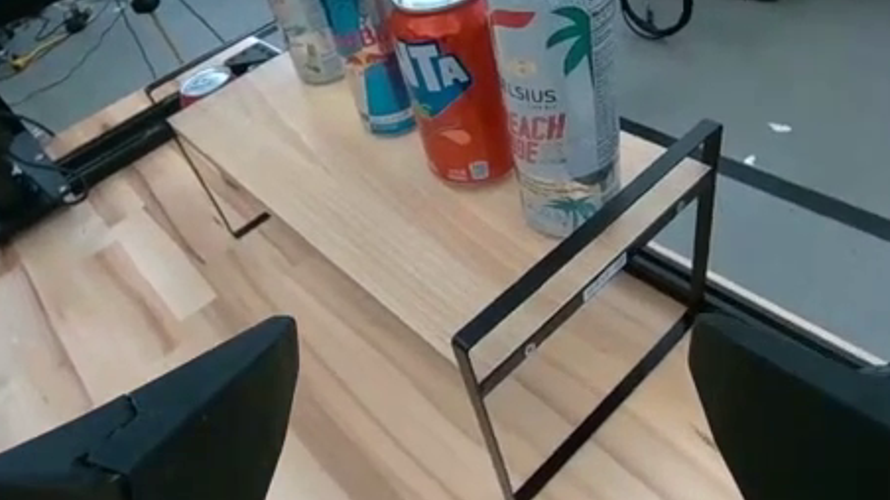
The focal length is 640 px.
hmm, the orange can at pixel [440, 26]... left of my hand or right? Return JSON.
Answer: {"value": "left"}
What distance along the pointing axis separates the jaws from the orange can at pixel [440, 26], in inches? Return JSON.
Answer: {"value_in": 9.9}
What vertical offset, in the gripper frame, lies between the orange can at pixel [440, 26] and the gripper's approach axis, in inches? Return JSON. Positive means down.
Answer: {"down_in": -1.5}
